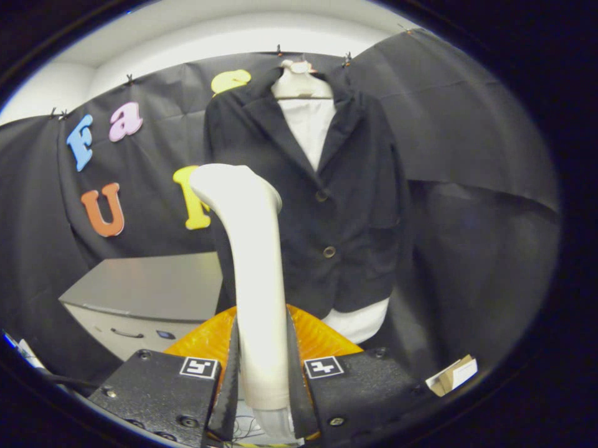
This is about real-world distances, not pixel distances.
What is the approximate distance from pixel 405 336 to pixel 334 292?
0.730 meters

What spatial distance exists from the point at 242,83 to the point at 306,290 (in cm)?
96.2

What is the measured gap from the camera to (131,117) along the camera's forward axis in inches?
22.16

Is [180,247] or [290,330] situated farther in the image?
[180,247]

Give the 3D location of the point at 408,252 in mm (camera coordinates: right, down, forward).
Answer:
(303, 87, 485)

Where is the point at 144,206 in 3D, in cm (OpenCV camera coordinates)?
(-71.9, -9.9, 73.5)

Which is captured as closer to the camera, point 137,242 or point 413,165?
point 413,165

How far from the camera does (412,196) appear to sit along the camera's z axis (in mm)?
658

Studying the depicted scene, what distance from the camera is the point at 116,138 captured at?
57.4cm

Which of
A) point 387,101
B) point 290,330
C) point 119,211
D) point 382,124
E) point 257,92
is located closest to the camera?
point 290,330

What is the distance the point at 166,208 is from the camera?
30.25 inches

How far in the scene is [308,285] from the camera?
0.404m

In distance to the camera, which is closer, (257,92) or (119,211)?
(257,92)

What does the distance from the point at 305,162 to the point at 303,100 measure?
0.580 ft

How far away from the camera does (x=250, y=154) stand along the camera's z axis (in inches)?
13.06

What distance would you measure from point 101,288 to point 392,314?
1206 mm

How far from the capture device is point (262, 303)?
0.106 meters

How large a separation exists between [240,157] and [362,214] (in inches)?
10.79

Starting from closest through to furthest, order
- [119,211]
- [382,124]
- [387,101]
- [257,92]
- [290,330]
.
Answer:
[290,330] → [257,92] → [382,124] → [387,101] → [119,211]

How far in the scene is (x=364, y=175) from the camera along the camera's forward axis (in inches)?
15.56

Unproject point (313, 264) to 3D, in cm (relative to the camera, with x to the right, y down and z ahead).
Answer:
(3.0, 9.2, 39.9)

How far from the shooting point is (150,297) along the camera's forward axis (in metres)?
0.327

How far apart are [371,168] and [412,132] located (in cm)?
38.2
